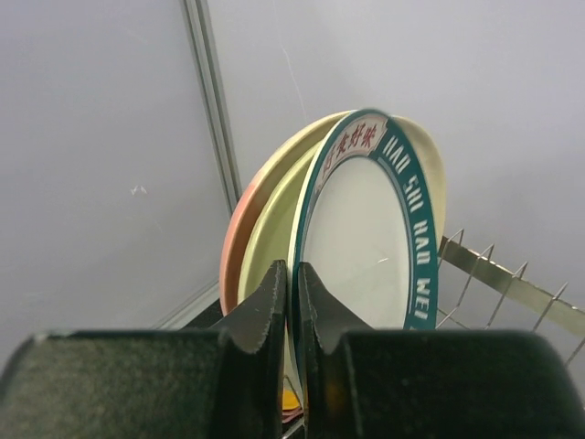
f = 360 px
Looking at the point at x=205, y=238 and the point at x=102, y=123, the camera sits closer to the point at x=102, y=123.
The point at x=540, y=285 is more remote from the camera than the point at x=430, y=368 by 40.6 centimetres.
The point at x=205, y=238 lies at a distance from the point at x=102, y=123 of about 32.9 centimetres.
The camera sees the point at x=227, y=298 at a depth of 21.6 centimetres.
